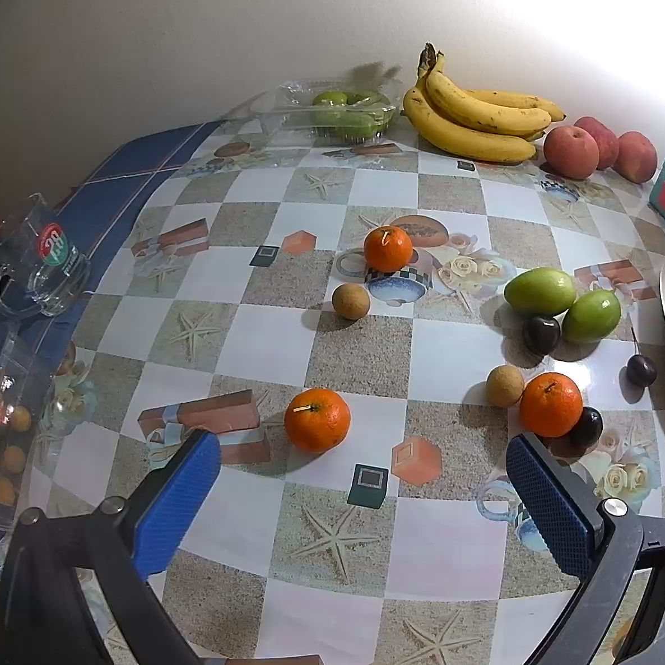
Which is larger in real life: the tangerine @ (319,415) or the small tan fruit @ (505,382)? tangerine
Relative to the tangerine, is the small tan fruit @ (505,382) on the left or the right in the image? right
